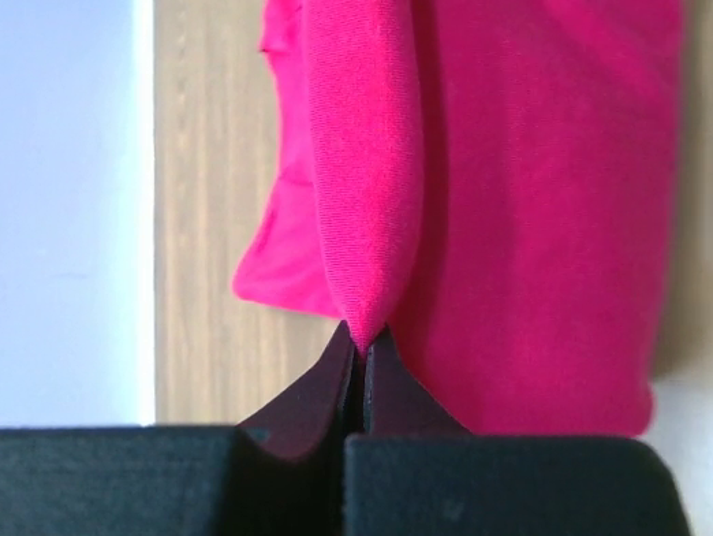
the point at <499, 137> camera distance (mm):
156
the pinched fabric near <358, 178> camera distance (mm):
134
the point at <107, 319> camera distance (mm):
553
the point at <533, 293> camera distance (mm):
156
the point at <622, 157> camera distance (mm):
177
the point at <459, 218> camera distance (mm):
148
